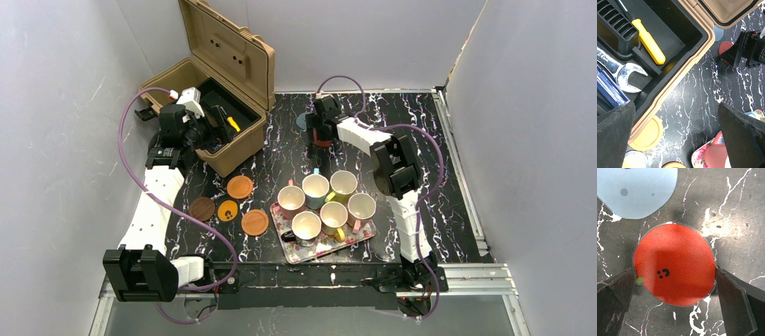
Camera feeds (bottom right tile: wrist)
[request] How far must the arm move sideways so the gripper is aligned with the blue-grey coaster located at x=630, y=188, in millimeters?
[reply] Left 40 mm.
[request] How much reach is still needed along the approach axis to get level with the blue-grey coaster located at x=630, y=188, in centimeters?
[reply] 5.2 cm.
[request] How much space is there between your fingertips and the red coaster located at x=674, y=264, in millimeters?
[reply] 8 mm.
